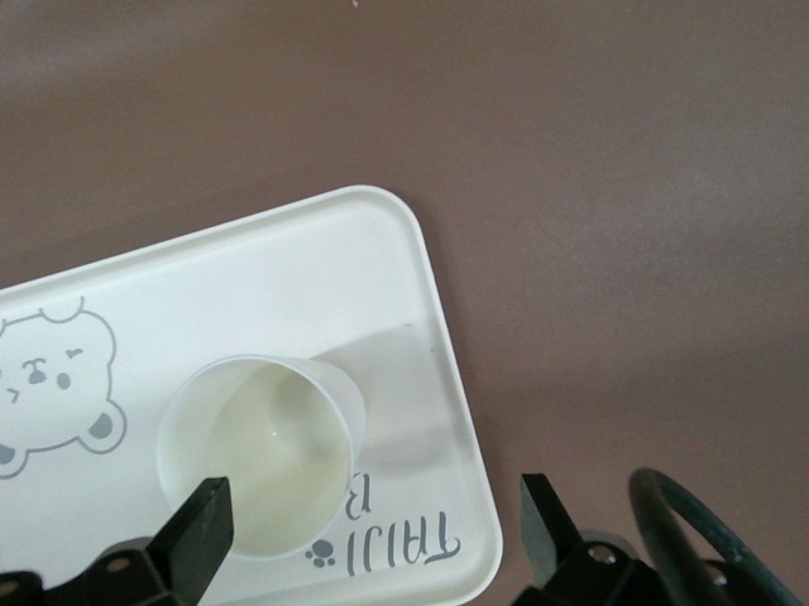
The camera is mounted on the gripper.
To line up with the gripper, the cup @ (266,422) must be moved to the right in this image.
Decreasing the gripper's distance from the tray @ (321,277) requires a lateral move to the left.
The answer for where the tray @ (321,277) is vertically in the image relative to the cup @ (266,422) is up.
